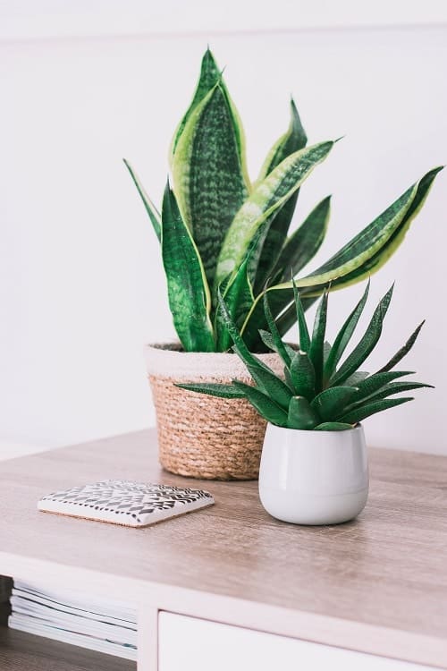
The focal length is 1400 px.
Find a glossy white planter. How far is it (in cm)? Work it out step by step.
Position in the image: (314, 475)
Edge pixels: (259, 473), (368, 477)
Apparent span = √((368 − 259)² + (477 − 473)²) = 109 px
Actual span ≈ 8.4 cm
Distance from the camera = focal length × actual span ÷ apparent span = 1400 × 8.4 ÷ 109 = 107.9 cm
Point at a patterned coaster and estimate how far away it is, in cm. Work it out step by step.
Position in the image: (125, 503)
Edge pixels: (37, 503), (213, 501)
Apparent span = √((213 − 37)² + (503 − 501)²) = 176 px
Actual span ≈ 13.9 cm
Distance from the camera = focal length × actual span ÷ apparent span = 1400 × 13.9 ÷ 176 = 110.6 cm
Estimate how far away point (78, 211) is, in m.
1.575
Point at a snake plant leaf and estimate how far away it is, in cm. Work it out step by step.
Position in the image: (210, 177)
Edge pixels: (210, 91), (210, 284)
Apparent span = 284 − 91 = 193 px
Actual span ≈ 16.8 cm
Distance from the camera = focal length × actual span ÷ apparent span = 1400 × 16.8 ÷ 193 = 121.9 cm
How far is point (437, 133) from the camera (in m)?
1.357
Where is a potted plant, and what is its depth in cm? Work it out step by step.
Position in the image: (240, 268)
Edge pixels: (197, 476), (293, 104)
Apparent span = √((293 − 197)² + (476 − 104)²) = 384 px
Actual span ≈ 33.3 cm
Distance from the camera = focal length × actual span ÷ apparent span = 1400 × 33.3 ÷ 384 = 121.4 cm
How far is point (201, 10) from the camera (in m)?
1.454
